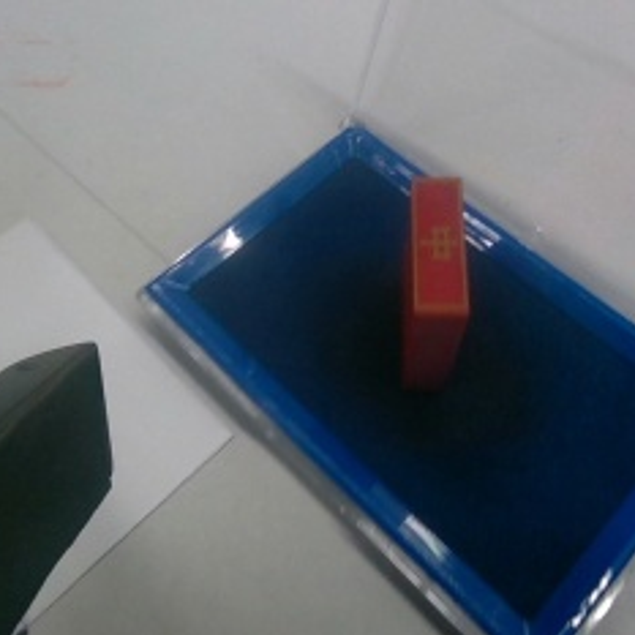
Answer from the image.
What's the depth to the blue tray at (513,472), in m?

0.138 m

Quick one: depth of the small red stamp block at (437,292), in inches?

4.4 in

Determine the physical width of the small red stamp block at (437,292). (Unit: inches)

0.5 in

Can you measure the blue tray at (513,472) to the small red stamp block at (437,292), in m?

0.053 m

